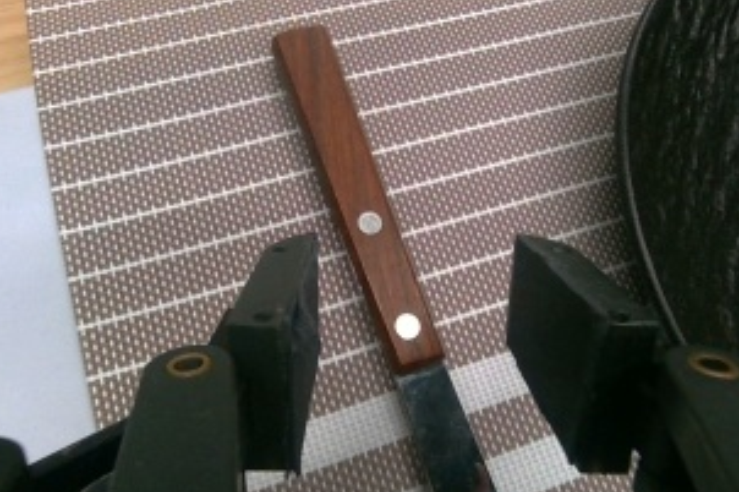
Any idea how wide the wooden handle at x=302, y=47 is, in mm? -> Just about 14 mm.
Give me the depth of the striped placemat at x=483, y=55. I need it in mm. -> 161 mm from the camera.
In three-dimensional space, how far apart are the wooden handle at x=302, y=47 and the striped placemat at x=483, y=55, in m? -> I'd say 0.056 m.
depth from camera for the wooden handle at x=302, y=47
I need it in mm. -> About 145 mm from the camera.
